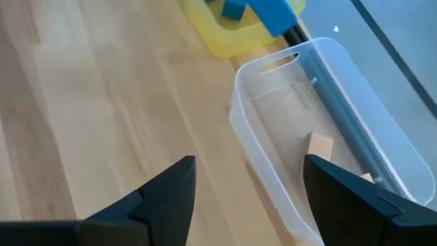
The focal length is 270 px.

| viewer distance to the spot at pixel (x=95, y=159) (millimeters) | 284 |
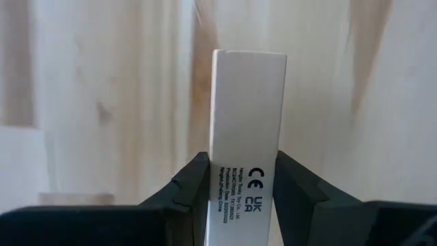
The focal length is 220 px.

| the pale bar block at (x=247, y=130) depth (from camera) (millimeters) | 89 |
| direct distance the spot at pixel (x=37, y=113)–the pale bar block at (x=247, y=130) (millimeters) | 120 |
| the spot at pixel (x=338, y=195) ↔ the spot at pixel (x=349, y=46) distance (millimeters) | 104 |
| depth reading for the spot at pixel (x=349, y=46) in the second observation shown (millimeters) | 132 |
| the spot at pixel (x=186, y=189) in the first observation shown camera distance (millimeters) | 89 |
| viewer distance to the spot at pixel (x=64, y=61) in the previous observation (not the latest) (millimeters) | 317 |
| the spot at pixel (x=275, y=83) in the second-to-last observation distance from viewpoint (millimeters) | 357 |
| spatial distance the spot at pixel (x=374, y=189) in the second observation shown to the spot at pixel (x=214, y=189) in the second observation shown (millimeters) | 117 |
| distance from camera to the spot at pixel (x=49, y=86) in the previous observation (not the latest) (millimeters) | 303 |
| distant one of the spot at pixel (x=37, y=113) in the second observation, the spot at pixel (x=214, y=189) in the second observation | spot at pixel (x=37, y=113) in the second observation |
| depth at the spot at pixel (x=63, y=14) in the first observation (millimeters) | 340 |
